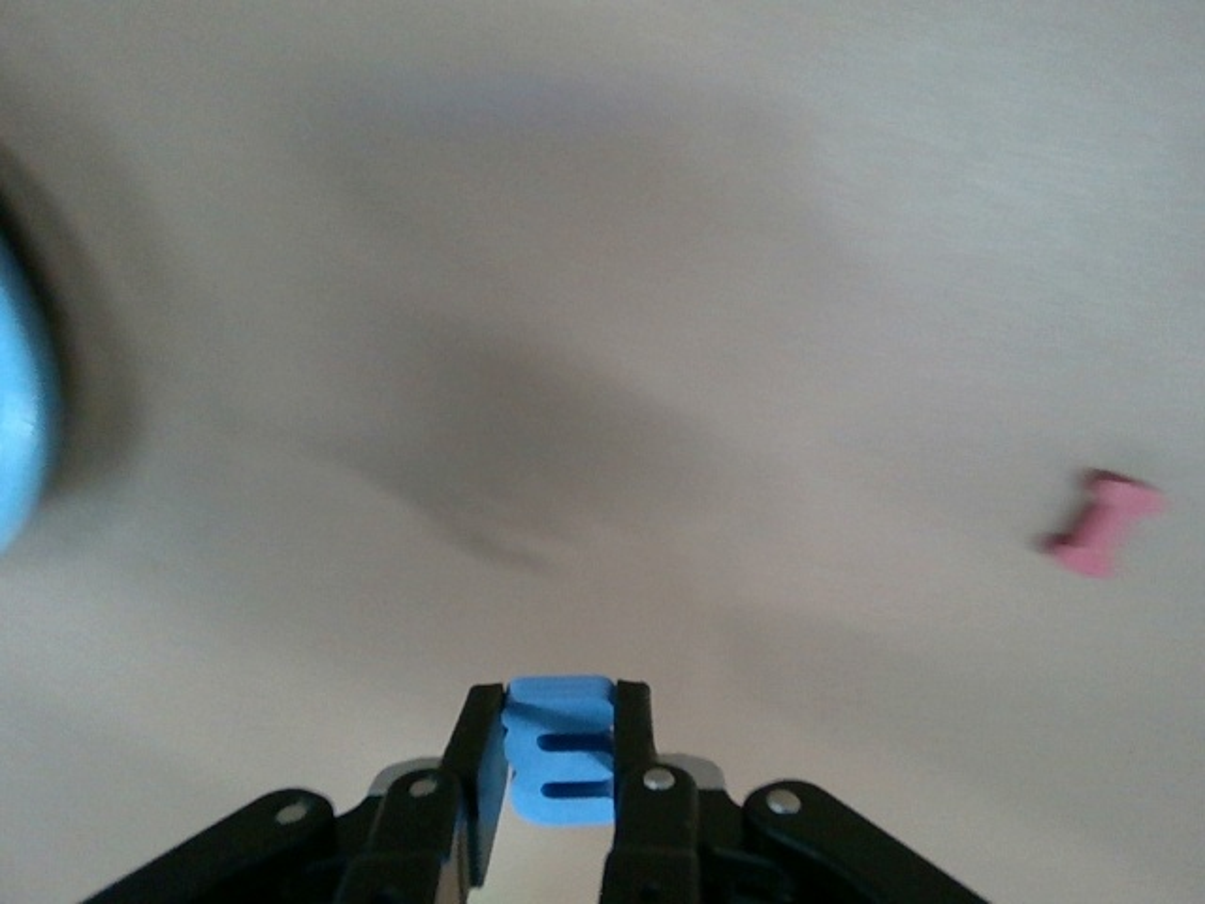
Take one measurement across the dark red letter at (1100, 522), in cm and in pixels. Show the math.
True size ≈ 3.2 cm
Opposite edges: (1071, 569), (1128, 478)
Size in the image = √((1128 - 1071)² + (569 - 478)²) = 107 px
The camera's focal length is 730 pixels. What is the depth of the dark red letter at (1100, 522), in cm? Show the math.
Distance = focal length × true size / size in the image = 730 × 3.2 / 107 = 21.8 cm
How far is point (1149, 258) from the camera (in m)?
0.19
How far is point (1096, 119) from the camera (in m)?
0.18
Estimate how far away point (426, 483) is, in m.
0.25
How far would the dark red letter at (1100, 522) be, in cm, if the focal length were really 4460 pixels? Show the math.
Distance = focal length × true size / size in the image = 4460 × 3.2 / 107 = 133.4 cm
